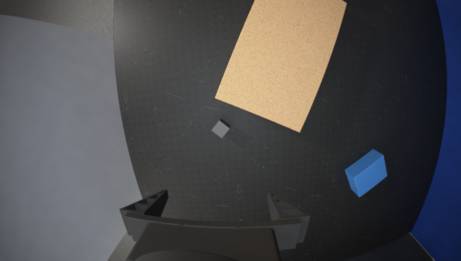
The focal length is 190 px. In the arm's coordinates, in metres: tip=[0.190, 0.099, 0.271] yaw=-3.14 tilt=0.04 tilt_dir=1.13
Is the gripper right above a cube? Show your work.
Cube: at (221, 128)
Going straight down, the gripper lands at: (227, 134)
Gap right in the picture ≈ -0.009 m
Gap up in the picture ≈ 0.017 m
Picture right, in the arm's axes = (cos(yaw), sin(yaw)) = (cos(-3.14), sin(-3.14)) = (-1.000, -0.002)
Picture up, in the arm's axes = (-sin(yaw), cos(yaw)) = (0.002, -1.000)
Move = gap right * picture right + gap up * picture up = -0.009 * (-1.000, -0.002) + 0.017 * (0.002, -1.000) = (0.009, -0.017) m
Goal = tip + move = (0.190, 0.099) + (0.009, -0.017) = (0.199, 0.082) m
Length of the move = sqrt(0.009^2 + (-0.017)^2) = 0.019 m
Lined up (within 0.02 m)? 0.019 < 0.02, so yes
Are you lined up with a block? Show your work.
Block: at (366, 172)
Going straight down, the gripper lands at: (227, 134)
Gap right in the picture ≈ 0.288 m
Gap up in the picture ≈ -0.071 m
Picture right, in the arm's axes = (cos(yaw), sin(yaw)) = (cos(-3.14), sin(-3.14)) = (-1.000, -0.002)
Picture up, in the arm's axes = (-sin(yaw), cos(yaw)) = (0.002, -1.000)
Move = gap right * picture right + gap up * picture up = 0.288 * (-1.000, -0.002) + (-0.071) * (0.002, -1.000) = (-0.288, 0.070) m
Goal = tip + move = (0.190, 0.099) + (-0.288, 0.070) = (-0.098, 0.169) m
Length of the move = sqrt((-0.288)^2 + 0.070^2) = 0.296 m
Lined up (within 0.02 m)? 0.296 >= 0.02, so no
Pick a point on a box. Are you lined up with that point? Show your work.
Box: at (282, 58)
Going straight down, the gripper lands at: (227, 134)
Gap right in the picture ≈ 0.086 m
Gap up in the picture ≈ 0.133 m
Picture right, in the arm's axes = (cos(yaw), sin(yaw)) = (cos(-3.14), sin(-3.14)) = (-1.000, -0.002)
Picture up, in the arm's axes = (-sin(yaw), cos(yaw)) = (0.002, -1.000)
Move = gap right * picture right + gap up * picture up = 0.086 * (-1.000, -0.002) + 0.133 * (0.002, -1.000) = (-0.086, -0.133) m
Goal = tip + move = (0.190, 0.099) + (-0.086, -0.133) = (0.104, -0.034) m
Length of the move = sqrt((-0.086)^2 + (-0.133)^2) = 0.158 m
Lined up (within 0.02 m)? 0.158 >= 0.02, so no
